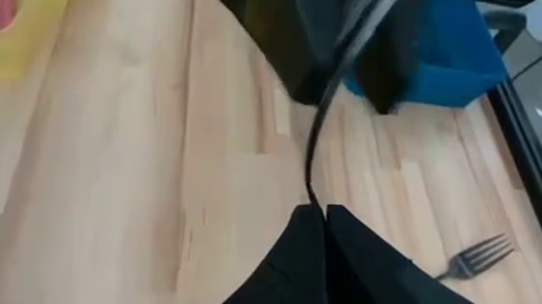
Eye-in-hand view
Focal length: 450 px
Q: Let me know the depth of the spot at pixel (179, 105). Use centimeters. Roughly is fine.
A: That's 46 cm.
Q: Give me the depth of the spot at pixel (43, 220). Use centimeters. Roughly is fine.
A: It's roughly 36 cm from the lens.
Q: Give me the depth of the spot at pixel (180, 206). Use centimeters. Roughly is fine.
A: The depth is 40 cm.
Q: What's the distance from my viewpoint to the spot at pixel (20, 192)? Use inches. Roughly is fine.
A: Roughly 15 in from the viewpoint.
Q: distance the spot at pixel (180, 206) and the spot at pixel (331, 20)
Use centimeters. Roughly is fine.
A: Roughly 34 cm.
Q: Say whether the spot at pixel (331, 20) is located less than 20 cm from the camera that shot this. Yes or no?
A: Yes.
